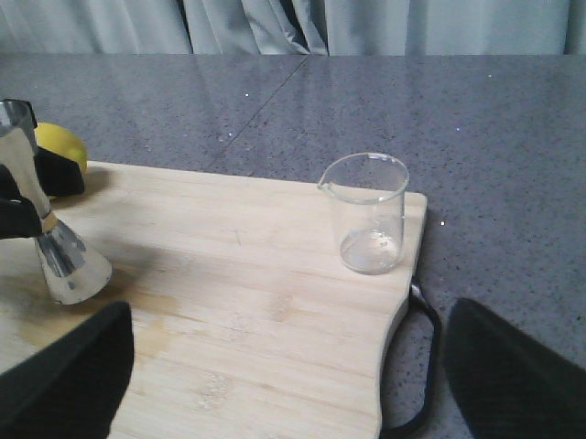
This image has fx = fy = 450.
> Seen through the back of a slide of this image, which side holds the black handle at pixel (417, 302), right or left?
Left
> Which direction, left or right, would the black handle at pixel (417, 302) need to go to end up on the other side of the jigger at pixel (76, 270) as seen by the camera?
Left
